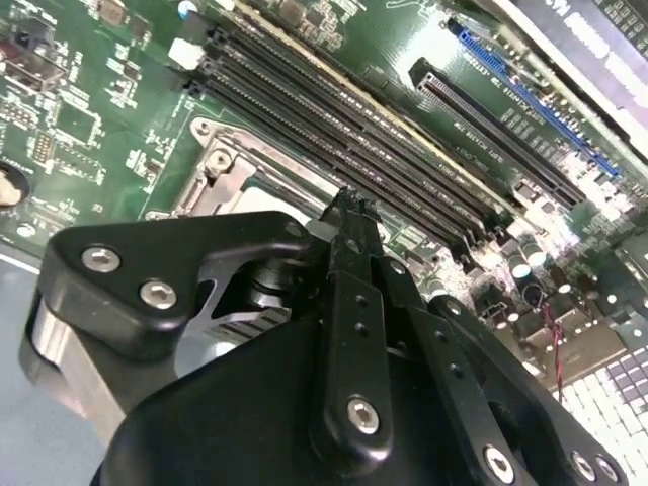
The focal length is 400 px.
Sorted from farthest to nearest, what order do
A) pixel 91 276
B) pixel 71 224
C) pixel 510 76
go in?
1. pixel 71 224
2. pixel 510 76
3. pixel 91 276

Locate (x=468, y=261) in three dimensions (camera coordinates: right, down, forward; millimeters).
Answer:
(67, 9, 184)

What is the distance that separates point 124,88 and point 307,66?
74 mm

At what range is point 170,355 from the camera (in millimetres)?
72

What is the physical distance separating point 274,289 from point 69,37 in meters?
0.12

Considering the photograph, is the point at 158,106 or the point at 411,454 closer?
the point at 411,454

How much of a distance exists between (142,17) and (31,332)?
0.12m

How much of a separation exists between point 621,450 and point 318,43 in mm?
206

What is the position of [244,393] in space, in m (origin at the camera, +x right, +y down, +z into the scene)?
(-0.013, 0.025, 0.065)

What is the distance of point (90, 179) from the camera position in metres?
0.18

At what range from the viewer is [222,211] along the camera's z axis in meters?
0.18

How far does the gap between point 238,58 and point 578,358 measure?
211mm

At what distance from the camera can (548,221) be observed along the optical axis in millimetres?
185

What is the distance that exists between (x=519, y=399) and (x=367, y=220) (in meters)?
0.07

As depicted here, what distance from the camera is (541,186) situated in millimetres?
164

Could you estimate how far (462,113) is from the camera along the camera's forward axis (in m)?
0.15

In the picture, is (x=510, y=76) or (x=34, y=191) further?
(x=34, y=191)

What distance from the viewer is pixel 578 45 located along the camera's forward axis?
0.08 m

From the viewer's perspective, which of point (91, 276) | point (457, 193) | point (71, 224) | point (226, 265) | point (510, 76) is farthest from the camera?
point (71, 224)

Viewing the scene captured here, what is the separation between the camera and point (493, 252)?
0.580ft

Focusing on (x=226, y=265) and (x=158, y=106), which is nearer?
(x=226, y=265)

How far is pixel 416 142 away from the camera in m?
0.16

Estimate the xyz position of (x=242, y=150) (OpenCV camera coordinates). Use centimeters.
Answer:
(-3.3, -3.8, 16.7)
